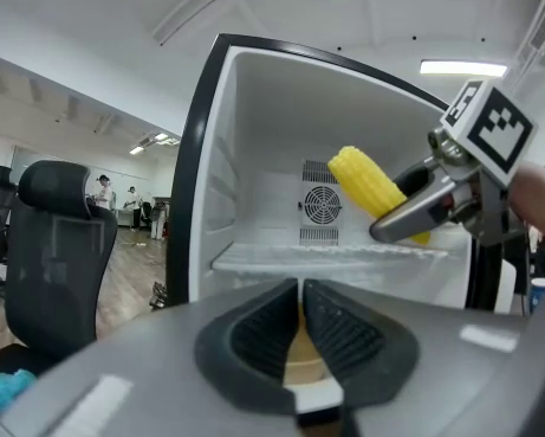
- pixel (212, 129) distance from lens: 152 mm
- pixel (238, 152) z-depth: 277 mm
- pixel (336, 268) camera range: 210 mm
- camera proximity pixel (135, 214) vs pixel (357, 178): pixel (357, 178)
